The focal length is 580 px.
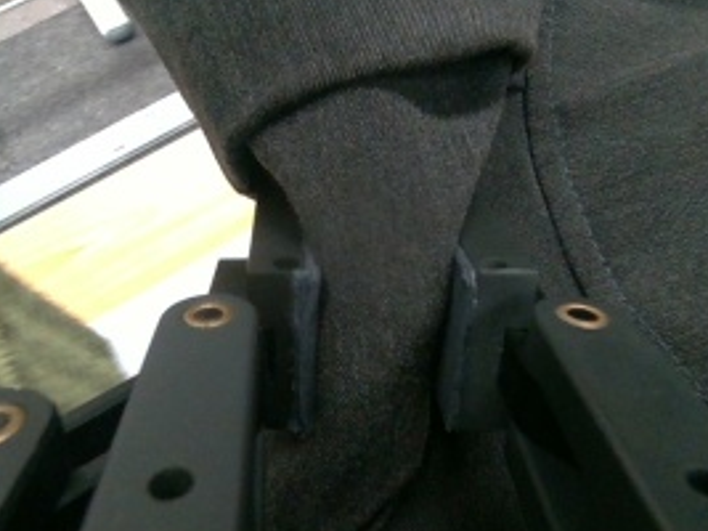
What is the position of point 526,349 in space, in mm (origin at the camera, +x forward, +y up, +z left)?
(79, -11, -23)

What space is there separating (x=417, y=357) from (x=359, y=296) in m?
0.014

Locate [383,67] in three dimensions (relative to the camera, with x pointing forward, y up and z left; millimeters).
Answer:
(84, 28, -4)

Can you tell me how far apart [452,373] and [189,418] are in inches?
1.75

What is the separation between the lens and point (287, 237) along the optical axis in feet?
0.296

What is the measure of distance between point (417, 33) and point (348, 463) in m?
0.066

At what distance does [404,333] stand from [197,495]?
46 millimetres

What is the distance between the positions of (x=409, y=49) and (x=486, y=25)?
0.50 inches

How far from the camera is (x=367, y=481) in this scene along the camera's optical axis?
0.094 m

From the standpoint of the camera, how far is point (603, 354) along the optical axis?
70mm

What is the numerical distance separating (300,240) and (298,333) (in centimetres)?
1.5

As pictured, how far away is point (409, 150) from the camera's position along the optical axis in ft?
0.286

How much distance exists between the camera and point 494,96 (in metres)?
0.094

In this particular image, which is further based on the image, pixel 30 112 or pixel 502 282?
pixel 30 112

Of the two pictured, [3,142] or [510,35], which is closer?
[510,35]

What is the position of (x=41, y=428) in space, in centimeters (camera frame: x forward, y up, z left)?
(5.8, -1.7, 3.3)

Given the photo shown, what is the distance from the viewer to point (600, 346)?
0.072 m

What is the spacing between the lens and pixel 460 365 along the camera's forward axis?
0.283 ft

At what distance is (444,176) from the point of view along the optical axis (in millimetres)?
89

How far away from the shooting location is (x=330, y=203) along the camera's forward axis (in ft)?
0.282

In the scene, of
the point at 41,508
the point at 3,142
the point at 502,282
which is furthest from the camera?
the point at 3,142

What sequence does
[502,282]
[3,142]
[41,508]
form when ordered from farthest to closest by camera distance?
[3,142], [502,282], [41,508]
